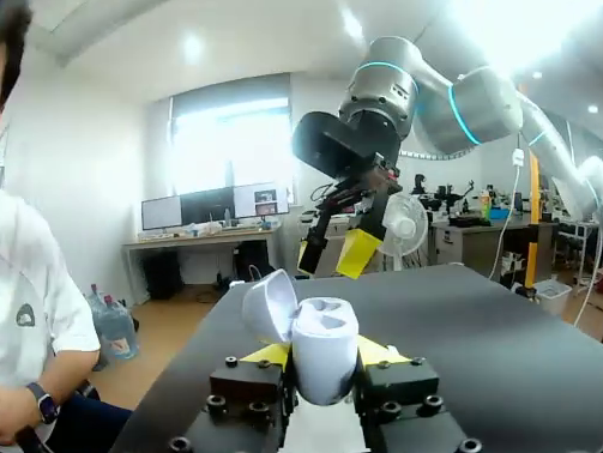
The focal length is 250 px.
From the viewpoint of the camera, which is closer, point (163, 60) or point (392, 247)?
point (392, 247)

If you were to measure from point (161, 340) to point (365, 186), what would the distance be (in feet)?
6.823

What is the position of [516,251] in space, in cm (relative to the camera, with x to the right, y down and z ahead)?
(158.2, 15.5, 136.6)

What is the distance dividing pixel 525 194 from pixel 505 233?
1625mm

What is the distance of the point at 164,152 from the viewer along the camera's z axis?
2789 mm

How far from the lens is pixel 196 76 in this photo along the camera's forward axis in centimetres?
234.6

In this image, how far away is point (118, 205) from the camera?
222.9cm

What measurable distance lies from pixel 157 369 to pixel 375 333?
63.50 inches

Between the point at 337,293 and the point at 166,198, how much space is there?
2574 millimetres

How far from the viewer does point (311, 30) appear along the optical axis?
5.913ft

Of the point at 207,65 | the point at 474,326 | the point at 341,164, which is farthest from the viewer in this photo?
the point at 207,65

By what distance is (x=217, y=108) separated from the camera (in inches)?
109.00

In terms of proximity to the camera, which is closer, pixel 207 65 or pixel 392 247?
pixel 392 247

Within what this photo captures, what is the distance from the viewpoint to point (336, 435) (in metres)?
0.174

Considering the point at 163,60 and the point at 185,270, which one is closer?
the point at 163,60

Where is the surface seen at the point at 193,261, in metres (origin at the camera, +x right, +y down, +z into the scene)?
(-1.324, 0.412, 2.868)

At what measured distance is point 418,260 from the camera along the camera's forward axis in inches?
75.92

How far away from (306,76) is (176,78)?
152.4 cm

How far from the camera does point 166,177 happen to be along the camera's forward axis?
2813 millimetres

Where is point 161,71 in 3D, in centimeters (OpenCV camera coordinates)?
(-155.0, -169.4, 204.4)

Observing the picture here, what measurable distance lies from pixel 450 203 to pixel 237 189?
1.981 m

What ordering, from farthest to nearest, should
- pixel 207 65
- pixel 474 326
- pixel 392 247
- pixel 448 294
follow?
pixel 207 65 > pixel 392 247 > pixel 448 294 > pixel 474 326

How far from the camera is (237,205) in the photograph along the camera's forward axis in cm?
253.1
